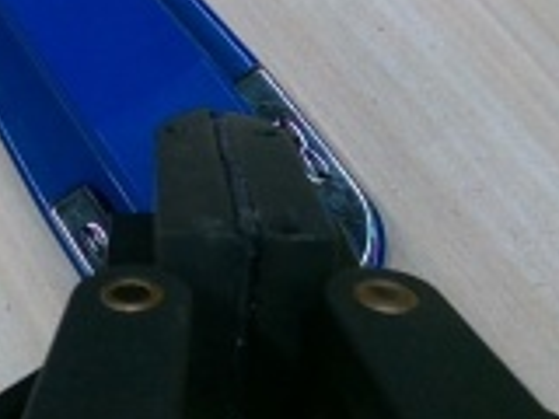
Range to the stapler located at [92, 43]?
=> 15.8cm
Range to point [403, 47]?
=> 17.7cm
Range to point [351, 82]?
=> 17.4cm
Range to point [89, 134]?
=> 15.3cm
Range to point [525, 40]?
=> 17.8cm
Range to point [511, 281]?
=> 16.6cm
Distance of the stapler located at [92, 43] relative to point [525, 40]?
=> 9.7cm
